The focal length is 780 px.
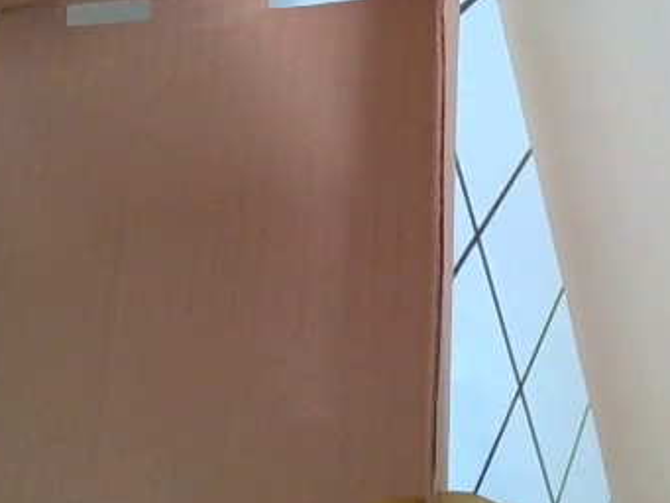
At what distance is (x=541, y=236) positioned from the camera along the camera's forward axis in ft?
1.512

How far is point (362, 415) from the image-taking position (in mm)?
147

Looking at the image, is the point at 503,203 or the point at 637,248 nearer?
the point at 503,203

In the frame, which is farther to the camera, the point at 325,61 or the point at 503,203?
the point at 503,203

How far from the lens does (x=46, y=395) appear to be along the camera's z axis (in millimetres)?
174

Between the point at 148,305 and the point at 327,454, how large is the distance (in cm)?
5.2

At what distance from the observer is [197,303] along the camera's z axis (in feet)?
0.548

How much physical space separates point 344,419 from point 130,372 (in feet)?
0.164

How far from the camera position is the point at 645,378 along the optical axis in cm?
54.1

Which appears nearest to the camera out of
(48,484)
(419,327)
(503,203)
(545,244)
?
(419,327)

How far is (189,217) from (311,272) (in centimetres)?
3.1

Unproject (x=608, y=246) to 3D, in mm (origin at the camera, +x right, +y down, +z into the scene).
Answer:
(180, -3, 498)

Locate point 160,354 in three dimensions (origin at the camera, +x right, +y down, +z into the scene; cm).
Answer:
(-3.7, 2.2, 16.8)

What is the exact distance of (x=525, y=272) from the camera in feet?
1.434

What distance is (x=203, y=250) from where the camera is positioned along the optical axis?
0.553 feet

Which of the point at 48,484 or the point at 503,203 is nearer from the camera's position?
the point at 48,484

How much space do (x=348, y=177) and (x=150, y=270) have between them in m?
0.049

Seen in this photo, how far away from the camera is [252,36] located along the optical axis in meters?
0.168

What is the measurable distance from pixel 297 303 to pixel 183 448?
3.8 centimetres

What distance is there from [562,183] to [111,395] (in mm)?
370

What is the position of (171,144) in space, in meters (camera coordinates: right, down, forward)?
(-0.035, -0.023, 0.175)

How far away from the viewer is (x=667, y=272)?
1.605ft

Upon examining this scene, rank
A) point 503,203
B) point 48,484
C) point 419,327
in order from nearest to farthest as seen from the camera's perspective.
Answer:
point 419,327 → point 48,484 → point 503,203
